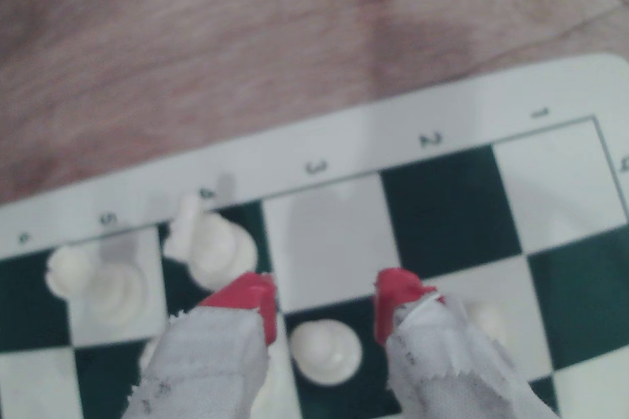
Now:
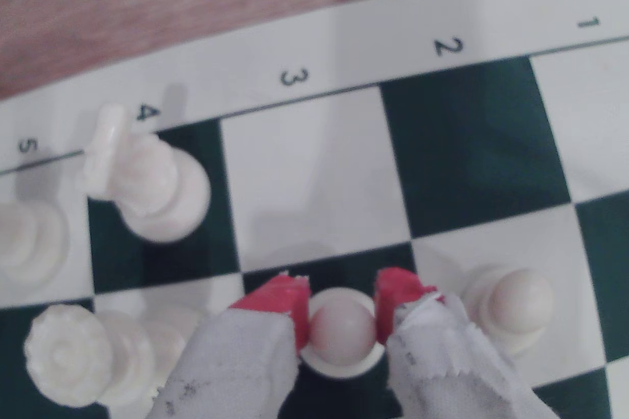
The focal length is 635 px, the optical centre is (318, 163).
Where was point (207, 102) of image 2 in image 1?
[251, 187]
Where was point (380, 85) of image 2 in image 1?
[379, 172]
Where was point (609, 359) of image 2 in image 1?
[555, 367]
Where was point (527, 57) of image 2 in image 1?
[490, 145]
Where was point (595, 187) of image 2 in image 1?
[542, 241]
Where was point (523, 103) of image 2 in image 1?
[486, 181]
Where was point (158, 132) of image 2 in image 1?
[217, 211]
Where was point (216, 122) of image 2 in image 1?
[259, 202]
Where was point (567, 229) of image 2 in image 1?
[519, 273]
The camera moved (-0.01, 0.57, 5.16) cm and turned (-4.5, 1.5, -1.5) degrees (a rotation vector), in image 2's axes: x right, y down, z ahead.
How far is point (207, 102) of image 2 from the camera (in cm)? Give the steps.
Match in image 1: (251, 187)
Lens distortion: small
With the camera's turn undone = (251, 187) rotated by (4.5, -1.5, 1.5) degrees = (234, 135)
Disparity in y = 135 - 102 = 33 px
Pixels from centre = 135 - 163 = -28 px
Depth = (focal length · move down - pixels from centre · move ahead) / disparity = (635 · 0.57 - (-28) · 5.16) / 33 = (361.95 - (-144.48)) / 33 = 506.43 / 33 = 15.3 cm
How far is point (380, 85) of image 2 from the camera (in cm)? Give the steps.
Match in image 1: (379, 172)
Lens distortion: small
With the camera's turn undone = (379, 172) rotated by (4.5, -1.5, 1.5) degrees = (363, 123)
Disparity in y = 123 - 85 = 38 px
Pixels from centre = 123 - 163 = -40 px
Depth = (focal length · move down - pixels from centre · move ahead) / disparity = (635 · 0.57 - (-40) · 5.16) / 38 = (361.95 - (-206.4)) / 38 = 568.35 / 38 = 15.0 cm
